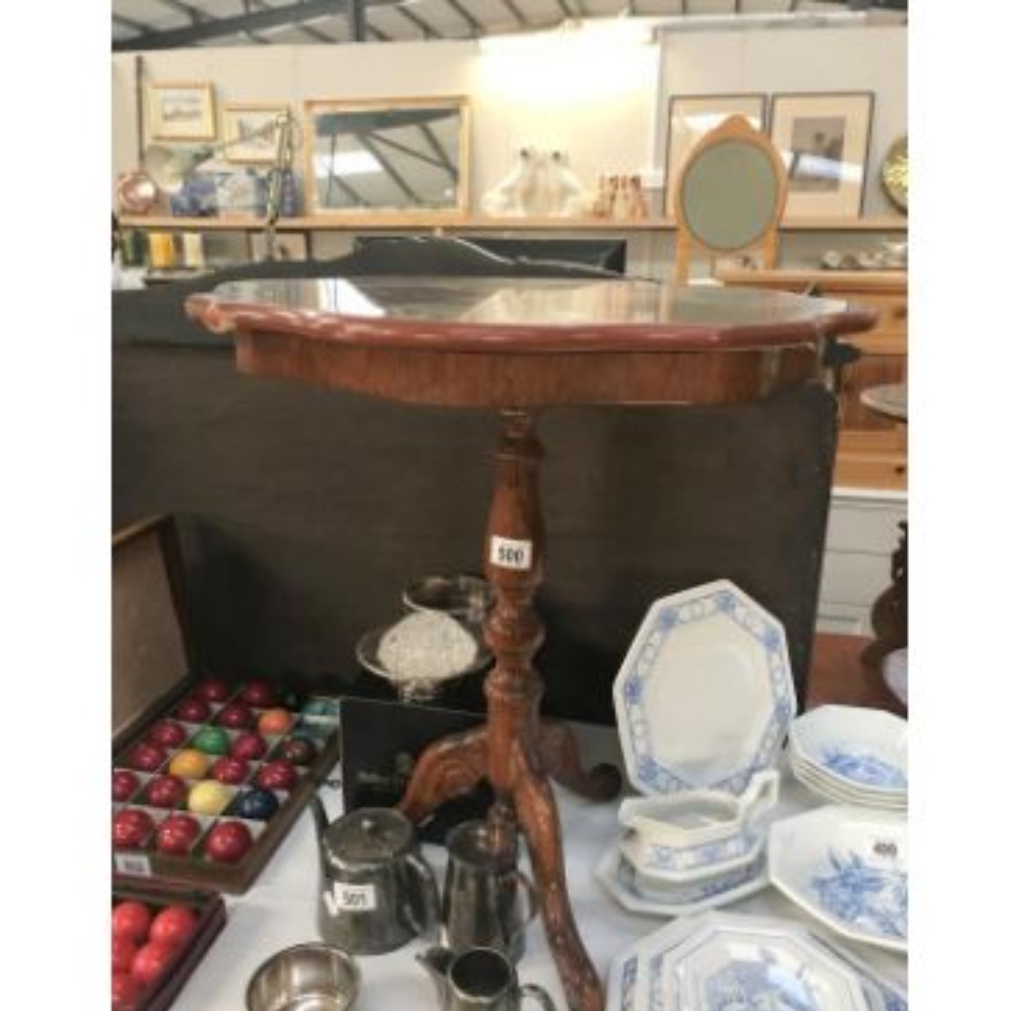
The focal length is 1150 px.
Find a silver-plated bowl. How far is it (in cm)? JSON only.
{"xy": [416, 683], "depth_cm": 118.7}
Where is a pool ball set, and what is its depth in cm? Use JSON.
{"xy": [215, 784], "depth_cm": 125.3}
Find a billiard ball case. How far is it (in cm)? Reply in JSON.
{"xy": [199, 736], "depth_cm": 133.9}
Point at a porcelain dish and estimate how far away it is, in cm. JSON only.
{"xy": [703, 692], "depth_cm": 123.1}
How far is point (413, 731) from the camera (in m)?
1.166
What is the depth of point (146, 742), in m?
1.321
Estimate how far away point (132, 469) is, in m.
1.451
